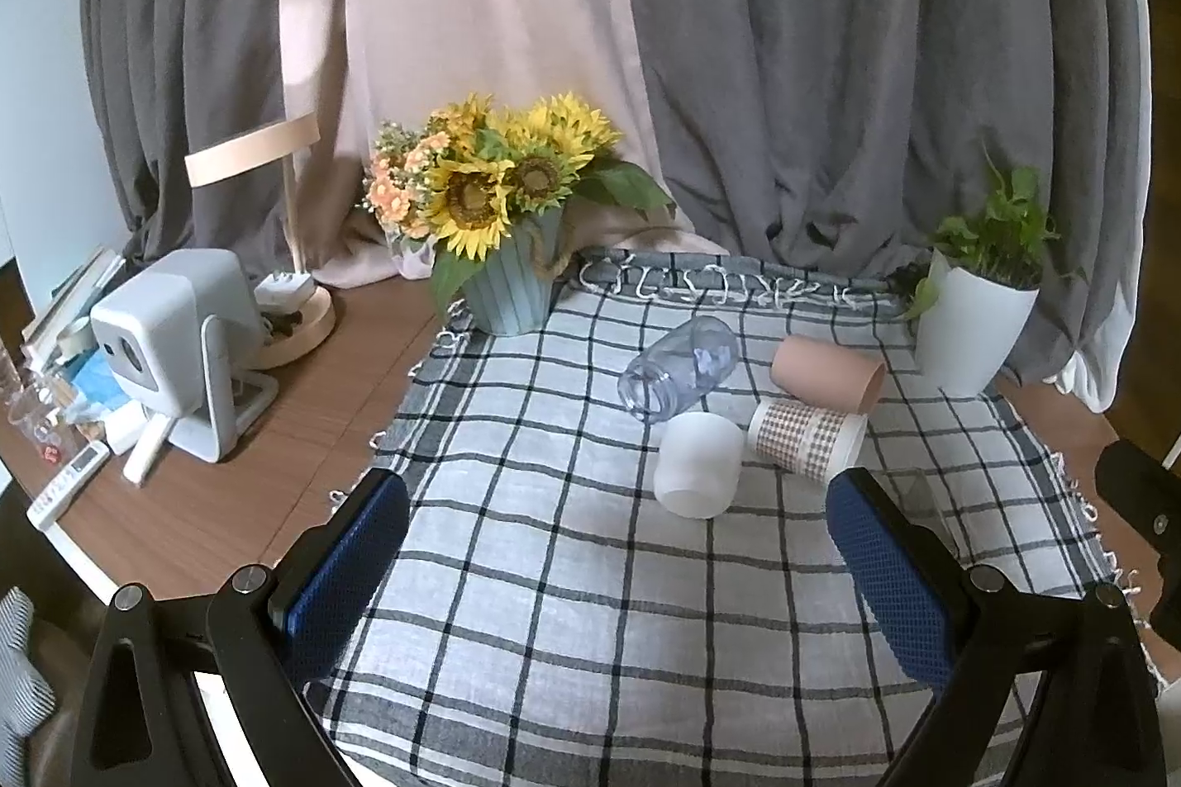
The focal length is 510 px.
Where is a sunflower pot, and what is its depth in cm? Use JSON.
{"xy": [506, 294], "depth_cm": 55.4}
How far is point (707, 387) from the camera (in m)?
0.504
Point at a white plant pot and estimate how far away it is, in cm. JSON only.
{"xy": [974, 324], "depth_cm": 44.3}
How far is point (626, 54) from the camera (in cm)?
58.0
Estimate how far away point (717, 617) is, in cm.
30.3
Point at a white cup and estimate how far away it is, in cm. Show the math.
Location: (698, 466)
Opposite edges: (658, 457), (739, 473)
Size in pixels = √((739 - 658)² + (473 - 457)²) = 83 px
Real size ≈ 6.3 cm
Depth = focal length × real size / size in pixels = 510 × 6.3 / 83 = 38.7 cm
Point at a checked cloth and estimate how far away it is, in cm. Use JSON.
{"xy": [565, 648], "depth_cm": 28.2}
